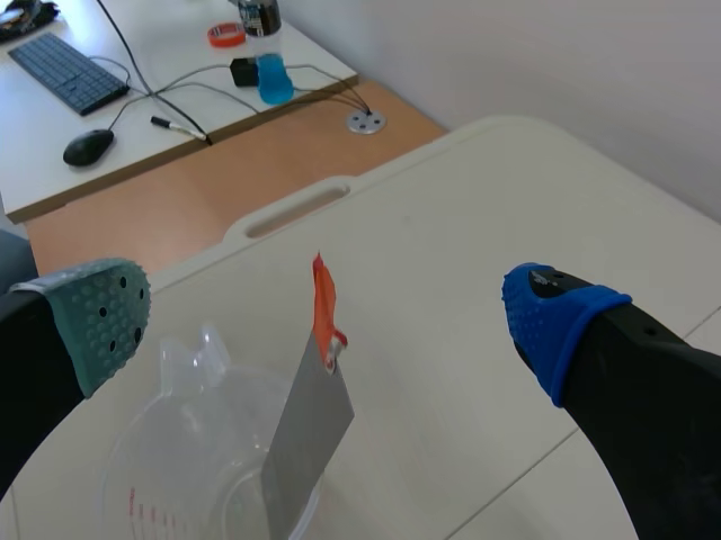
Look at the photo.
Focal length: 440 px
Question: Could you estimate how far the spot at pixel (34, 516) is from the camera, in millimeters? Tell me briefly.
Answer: The spot at pixel (34, 516) sits 249mm from the camera.

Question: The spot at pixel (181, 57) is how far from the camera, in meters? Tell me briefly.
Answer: The spot at pixel (181, 57) lies at roughly 0.986m from the camera.

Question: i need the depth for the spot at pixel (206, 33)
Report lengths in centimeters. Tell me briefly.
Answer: The spot at pixel (206, 33) is at a depth of 105.5cm.

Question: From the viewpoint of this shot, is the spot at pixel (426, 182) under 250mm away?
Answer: No

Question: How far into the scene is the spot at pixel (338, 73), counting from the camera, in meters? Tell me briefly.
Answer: The distance between the lens and the spot at pixel (338, 73) is 0.913m.

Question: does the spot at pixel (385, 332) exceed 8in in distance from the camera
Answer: Yes

